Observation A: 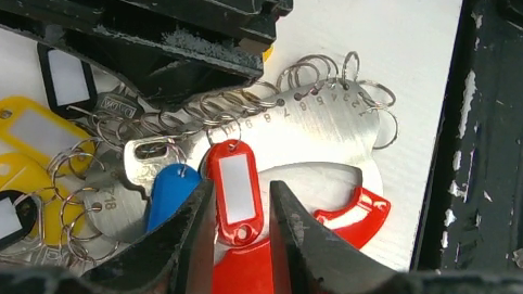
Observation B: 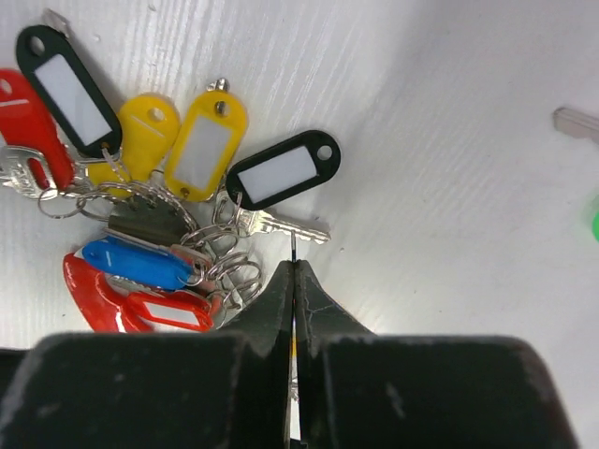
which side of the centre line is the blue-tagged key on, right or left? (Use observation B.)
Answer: left
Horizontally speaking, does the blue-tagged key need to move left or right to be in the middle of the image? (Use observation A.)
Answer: right
